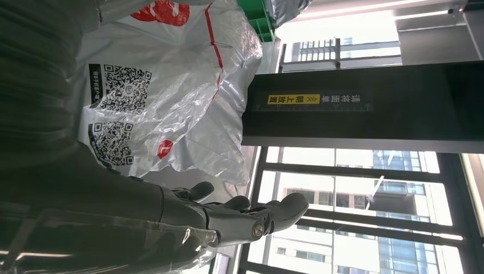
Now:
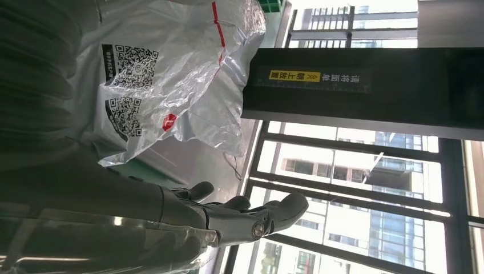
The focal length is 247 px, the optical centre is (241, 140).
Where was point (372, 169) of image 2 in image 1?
[375, 194]
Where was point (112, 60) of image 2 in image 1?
[99, 80]
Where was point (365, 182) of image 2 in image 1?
[368, 208]
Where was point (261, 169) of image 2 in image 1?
[261, 200]
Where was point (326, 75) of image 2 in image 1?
[326, 96]
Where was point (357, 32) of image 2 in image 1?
[344, 61]
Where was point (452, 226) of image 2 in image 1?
[466, 250]
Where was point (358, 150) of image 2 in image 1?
[358, 175]
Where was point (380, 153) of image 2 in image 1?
[380, 177]
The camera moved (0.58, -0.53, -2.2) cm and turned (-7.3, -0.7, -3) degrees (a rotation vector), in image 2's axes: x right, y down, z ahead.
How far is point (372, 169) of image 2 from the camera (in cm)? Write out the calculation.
Same point in image 1: (375, 194)
Lens distortion: small
Corrected for the turn = (375, 194) rotated by (7.3, 0.7, 3) degrees = (374, 169)
Shift in x = 374 − 372 = 2 px, too small to triangulate
Depth ≈ 286.9 cm
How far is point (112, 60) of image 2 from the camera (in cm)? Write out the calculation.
Same point in image 1: (99, 80)
Lens distortion: small
Corrected for the turn = (99, 80) rotated by (7.3, 0.7, 3) degrees = (101, 38)
Shift in y = 38 − 60 = -22 px
Pixels from centre = 38 − 140 = -102 px
Depth = (focal length × move down − pixels from centre × move ahead) / shift = (247 × (-0.53) − (-102) × (-2.2)) / (-22) = (-130.91 − 224.4) / (-22) = -355.31 / (-22) = 16.2 cm
